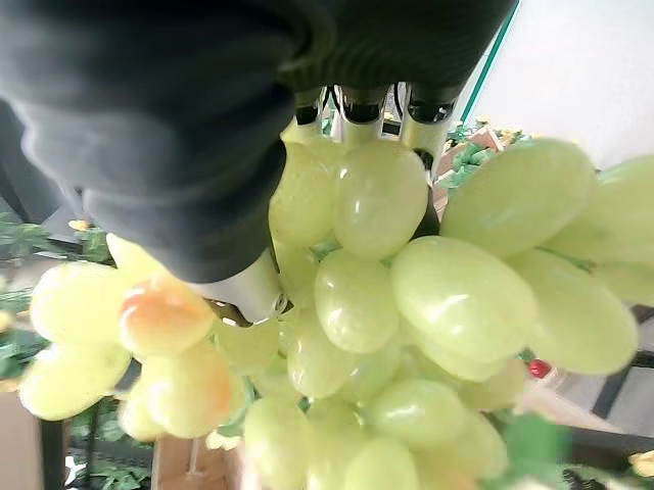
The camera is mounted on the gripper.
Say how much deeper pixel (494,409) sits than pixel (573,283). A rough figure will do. Looks like 4 centimetres.
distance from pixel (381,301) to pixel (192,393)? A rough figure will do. I get 6 centimetres.
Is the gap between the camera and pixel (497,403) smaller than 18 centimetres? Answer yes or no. Yes.
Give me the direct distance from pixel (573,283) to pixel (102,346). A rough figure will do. Just about 14 centimetres.
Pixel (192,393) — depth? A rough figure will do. 10 centimetres.
